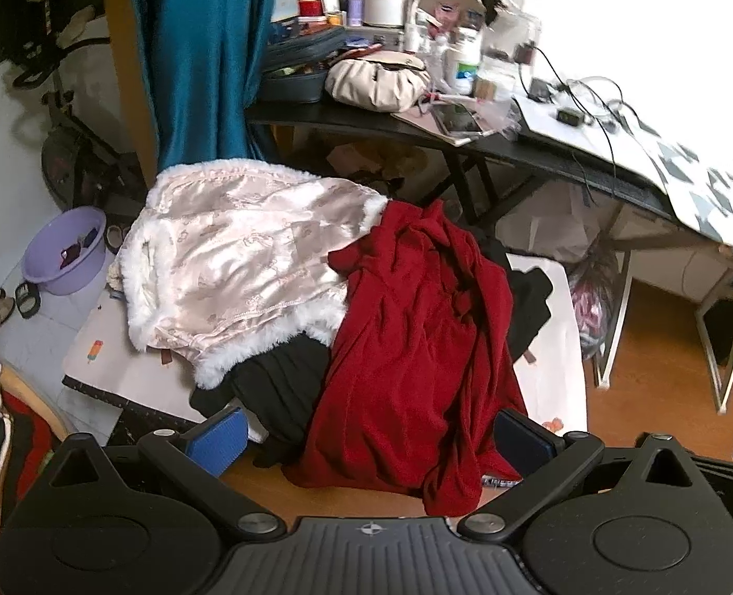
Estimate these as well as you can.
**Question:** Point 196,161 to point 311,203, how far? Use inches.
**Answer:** 11.3 inches.

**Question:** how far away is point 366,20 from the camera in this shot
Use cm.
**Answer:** 83.6 centimetres.

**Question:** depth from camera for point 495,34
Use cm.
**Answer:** 83.3 centimetres.

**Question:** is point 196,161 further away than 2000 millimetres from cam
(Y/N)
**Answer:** N.

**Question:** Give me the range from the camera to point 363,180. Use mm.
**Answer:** 1076 millimetres.

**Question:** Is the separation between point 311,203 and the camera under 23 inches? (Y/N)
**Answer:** N.

